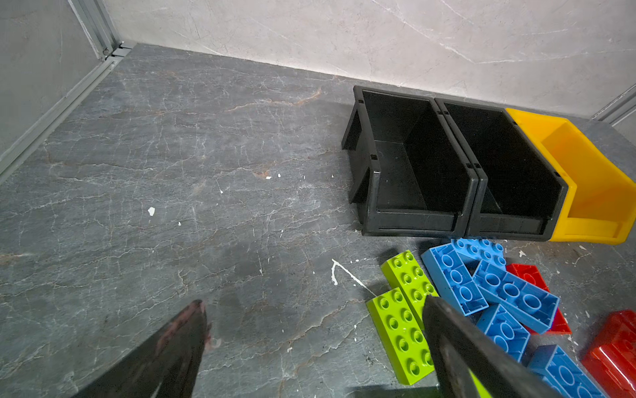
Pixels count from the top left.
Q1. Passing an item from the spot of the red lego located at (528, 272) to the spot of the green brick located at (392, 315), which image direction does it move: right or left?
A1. left

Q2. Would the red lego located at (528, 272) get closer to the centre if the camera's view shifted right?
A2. yes

